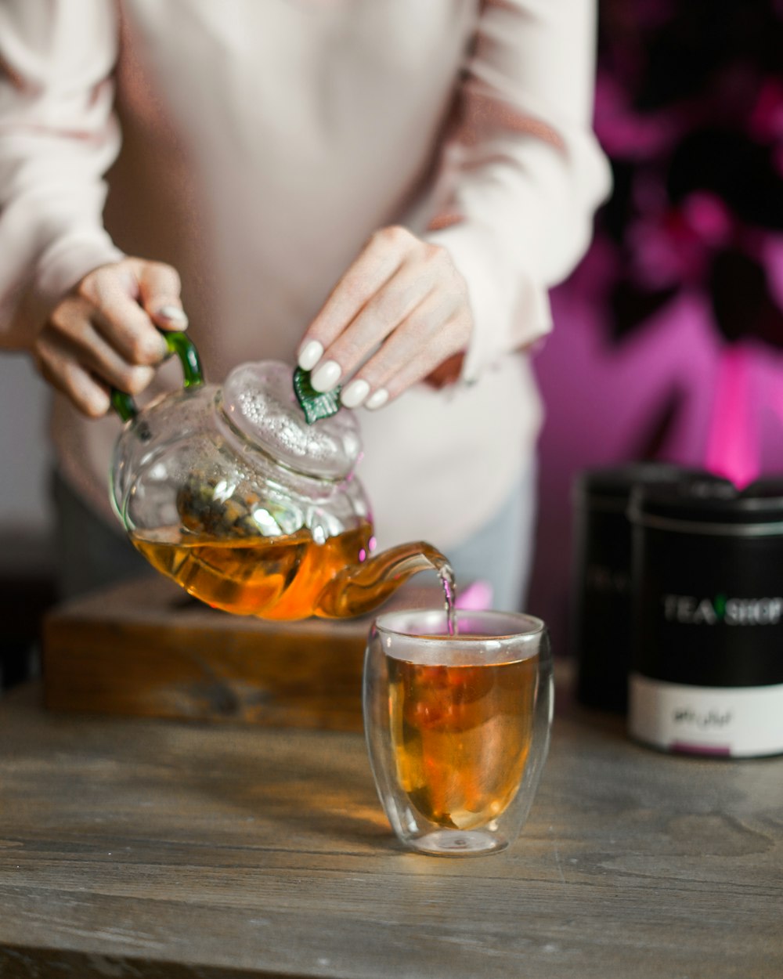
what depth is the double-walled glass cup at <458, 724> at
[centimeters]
81 centimeters

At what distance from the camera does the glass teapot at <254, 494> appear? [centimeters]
82 centimeters

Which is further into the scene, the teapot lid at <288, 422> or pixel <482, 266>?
pixel <482, 266>

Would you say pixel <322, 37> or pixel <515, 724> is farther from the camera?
pixel <322, 37>

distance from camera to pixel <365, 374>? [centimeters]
90 centimeters

